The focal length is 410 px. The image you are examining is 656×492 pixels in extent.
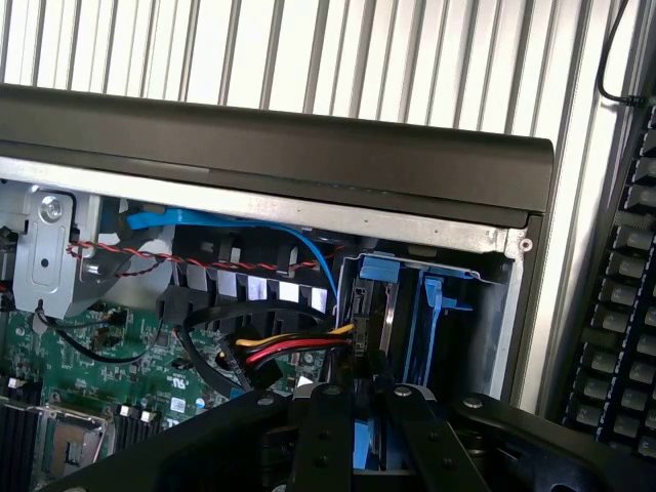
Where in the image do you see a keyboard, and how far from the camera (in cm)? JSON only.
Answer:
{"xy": [626, 309], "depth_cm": 27.3}

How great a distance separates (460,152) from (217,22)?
301mm

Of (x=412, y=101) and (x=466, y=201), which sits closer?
(x=466, y=201)

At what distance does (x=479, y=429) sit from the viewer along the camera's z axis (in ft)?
0.30

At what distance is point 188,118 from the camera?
17.8 centimetres

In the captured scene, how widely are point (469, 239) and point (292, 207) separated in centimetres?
7.3

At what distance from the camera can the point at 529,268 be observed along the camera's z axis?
15.3cm

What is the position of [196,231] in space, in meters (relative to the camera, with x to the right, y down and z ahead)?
(-0.083, -0.012, 0.254)

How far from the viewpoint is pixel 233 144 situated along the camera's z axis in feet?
0.57

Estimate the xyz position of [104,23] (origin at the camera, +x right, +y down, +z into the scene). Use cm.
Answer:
(-21.3, -21.7, 38.0)

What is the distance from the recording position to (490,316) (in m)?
0.20

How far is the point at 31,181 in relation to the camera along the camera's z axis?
19.8 centimetres

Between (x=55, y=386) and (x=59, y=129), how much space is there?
0.29m

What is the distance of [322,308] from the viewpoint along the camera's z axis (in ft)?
0.80

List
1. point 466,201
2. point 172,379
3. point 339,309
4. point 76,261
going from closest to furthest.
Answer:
point 466,201, point 339,309, point 76,261, point 172,379

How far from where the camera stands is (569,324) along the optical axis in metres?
0.31

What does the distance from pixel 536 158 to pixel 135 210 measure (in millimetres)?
190

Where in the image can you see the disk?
(365, 442)

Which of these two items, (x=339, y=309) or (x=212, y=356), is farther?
(x=212, y=356)
